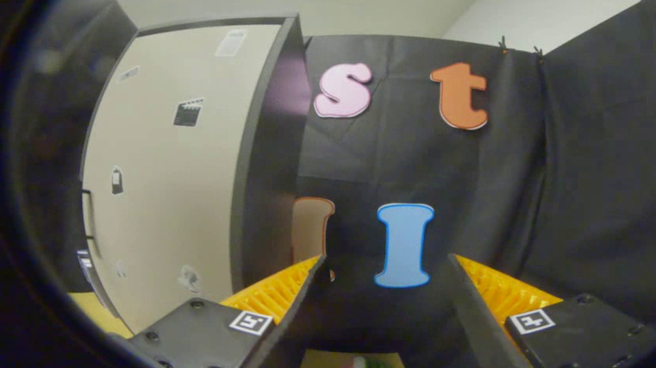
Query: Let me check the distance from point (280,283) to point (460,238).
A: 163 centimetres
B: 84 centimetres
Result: B
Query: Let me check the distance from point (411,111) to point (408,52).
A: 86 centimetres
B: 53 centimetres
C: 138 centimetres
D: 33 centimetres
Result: D
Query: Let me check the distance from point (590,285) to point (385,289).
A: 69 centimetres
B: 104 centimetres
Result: A
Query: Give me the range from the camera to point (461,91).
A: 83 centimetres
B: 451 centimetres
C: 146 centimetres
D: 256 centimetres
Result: A
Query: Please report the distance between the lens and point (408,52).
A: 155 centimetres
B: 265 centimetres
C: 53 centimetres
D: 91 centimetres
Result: D
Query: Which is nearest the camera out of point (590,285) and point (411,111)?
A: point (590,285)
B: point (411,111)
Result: A
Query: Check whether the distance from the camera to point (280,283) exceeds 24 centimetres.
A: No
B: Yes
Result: A
